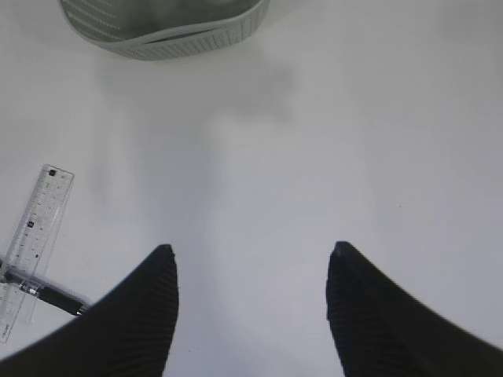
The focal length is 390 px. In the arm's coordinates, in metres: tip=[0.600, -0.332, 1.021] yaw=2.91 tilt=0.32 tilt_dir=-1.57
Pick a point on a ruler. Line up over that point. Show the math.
Ruler: pixel (35, 236)
Where the gripper would land: (263, 174)
Offset right in the picture ≈ -0.206 m
Offset up in the picture ≈ -0.058 m
Picture right, in the arm's axes = (cos(yaw), sin(yaw)) = (cos(2.91), sin(2.91)) = (-0.973, 0.230)
Picture up, in the arm's axes = (-sin(yaw), cos(yaw)) = (-0.230, -0.973)
Move = offset right * picture right + offset up * picture up = -0.206 * (-0.973, 0.230) + (-0.058) * (-0.230, -0.973) = (0.214, 0.009) m
Target = tip + move = (0.600, -0.332) + (0.214, 0.009) = (0.814, -0.323) m
Length of the move = sqrt(0.214^2 + 0.009^2) = 0.214 m
Lined up before moving (within 0.02 m)? 0.214 >= 0.02, so no
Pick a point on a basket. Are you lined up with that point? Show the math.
Basket: pixel (174, 32)
Where the gripper would land: (263, 174)
Offset right in the picture ≈ -0.054 m
Offset up in the picture ≈ 0.100 m
Picture right, in the arm's axes = (cos(yaw), sin(yaw)) = (cos(2.91), sin(2.91)) = (-0.973, 0.230)
Picture up, in the arm's axes = (-sin(yaw), cos(yaw)) = (-0.230, -0.973)
Move = offset right * picture right + offset up * picture up = -0.054 * (-0.973, 0.230) + 0.100 * (-0.230, -0.973) = (0.030, -0.110) m
Target = tip + move = (0.600, -0.332) + (0.030, -0.110) = (0.630, -0.442) m
Length of the move = sqrt(0.030^2 + (-0.110)^2) = 0.114 m
Lined up (within 0.02 m)? 0.114 >= 0.02, so no
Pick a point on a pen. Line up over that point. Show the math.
Pen: pixel (51, 294)
Where the gripper would land: (263, 174)
Offset right in the picture ≈ -0.189 m
Offset up in the picture ≈ -0.108 m
Picture right, in the arm's axes = (cos(yaw), sin(yaw)) = (cos(2.91), sin(2.91)) = (-0.973, 0.230)
Picture up, in the arm's axes = (-sin(yaw), cos(yaw)) = (-0.230, -0.973)
Move = offset right * picture right + offset up * picture up = -0.189 * (-0.973, 0.230) + (-0.108) * (-0.230, -0.973) = (0.209, 0.062) m
Target = tip + move = (0.600, -0.332) + (0.209, 0.062) = (0.809, -0.270) m
Length of the move = sqrt(0.209^2 + 0.062^2) = 0.218 m
Lined up before moving (within 0.02 m)? 0.218 >= 0.02, so no
